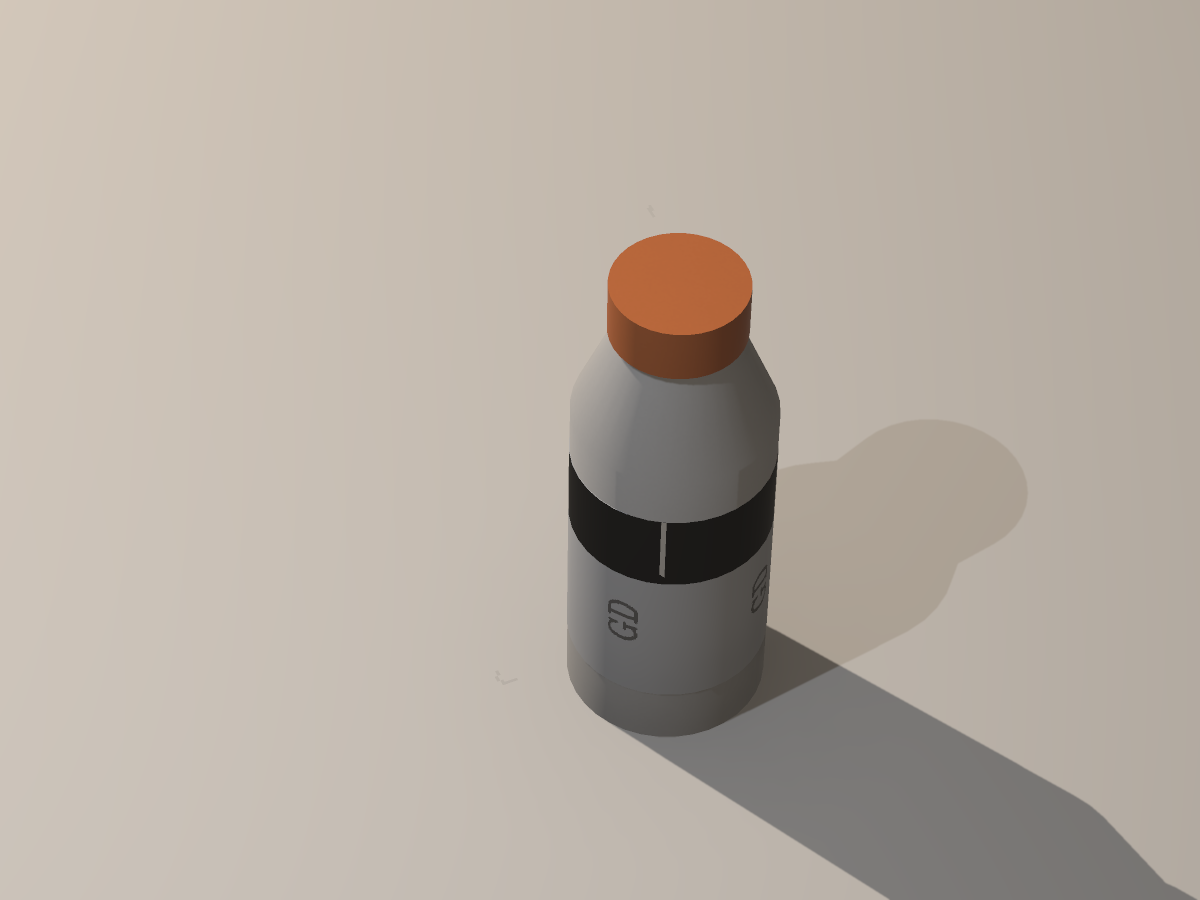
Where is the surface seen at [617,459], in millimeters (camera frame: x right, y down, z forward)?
(4, 2, 842)

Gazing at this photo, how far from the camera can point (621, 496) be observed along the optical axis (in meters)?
0.848

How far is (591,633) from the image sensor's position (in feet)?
2.913

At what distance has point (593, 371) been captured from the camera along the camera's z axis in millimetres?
845

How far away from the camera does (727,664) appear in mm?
890

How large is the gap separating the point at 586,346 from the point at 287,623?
113 mm

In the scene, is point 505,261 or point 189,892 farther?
point 505,261

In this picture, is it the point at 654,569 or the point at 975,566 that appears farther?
the point at 975,566

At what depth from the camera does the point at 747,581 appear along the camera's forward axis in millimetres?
874

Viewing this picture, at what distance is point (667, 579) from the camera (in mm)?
862

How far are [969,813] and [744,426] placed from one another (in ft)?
0.363

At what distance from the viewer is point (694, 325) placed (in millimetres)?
820

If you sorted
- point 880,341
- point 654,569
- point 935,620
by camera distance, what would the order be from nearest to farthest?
point 654,569 < point 935,620 < point 880,341

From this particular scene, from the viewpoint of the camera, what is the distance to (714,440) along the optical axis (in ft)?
2.748

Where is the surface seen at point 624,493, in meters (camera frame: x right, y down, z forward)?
(0.005, 0.009, 0.846)

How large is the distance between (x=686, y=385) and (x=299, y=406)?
16.6 centimetres

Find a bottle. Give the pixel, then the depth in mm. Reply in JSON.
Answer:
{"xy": [671, 494], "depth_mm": 842}

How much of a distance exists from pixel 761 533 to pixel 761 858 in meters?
0.072
